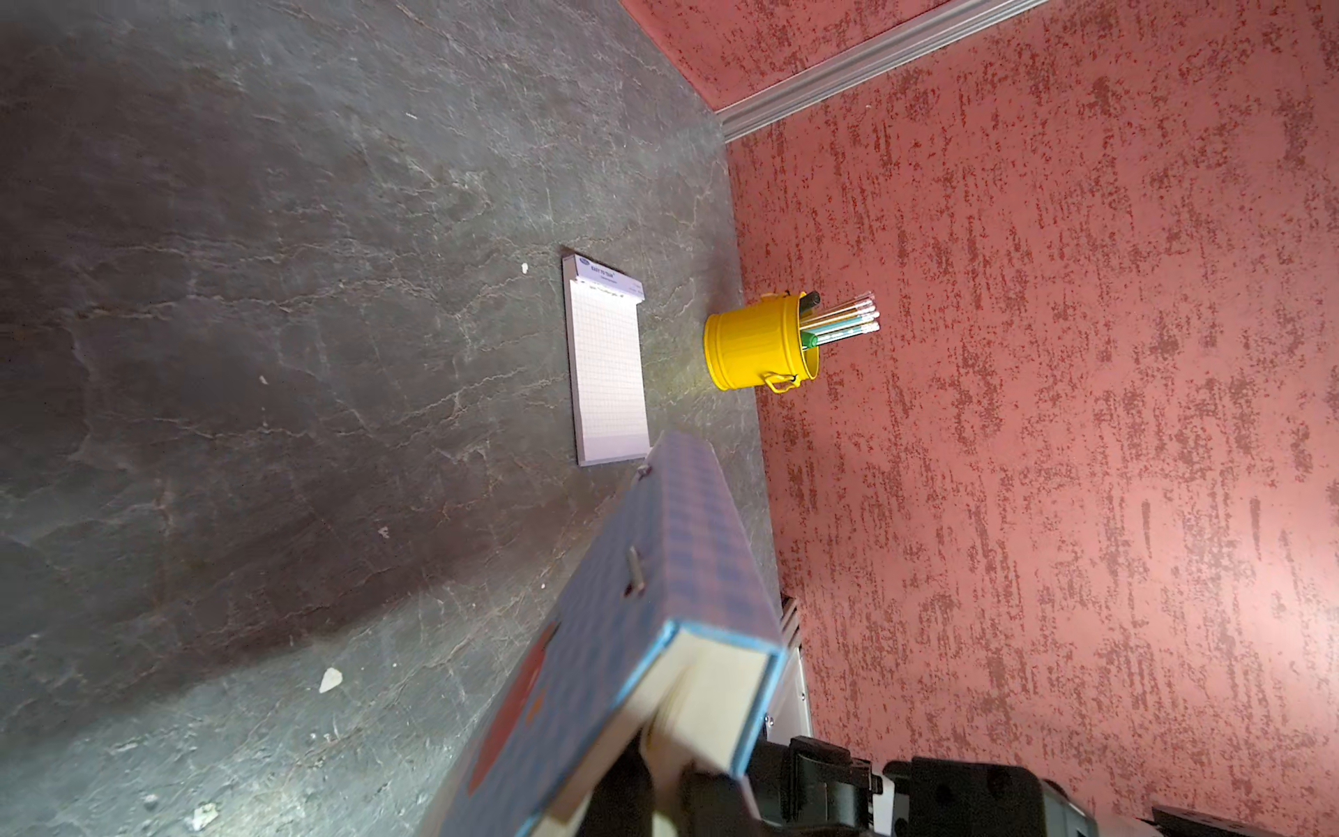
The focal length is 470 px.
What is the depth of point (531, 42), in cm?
35.6
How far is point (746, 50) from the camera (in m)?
0.621
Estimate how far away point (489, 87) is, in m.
0.315
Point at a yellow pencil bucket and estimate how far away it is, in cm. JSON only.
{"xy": [750, 338], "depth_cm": 54.3}
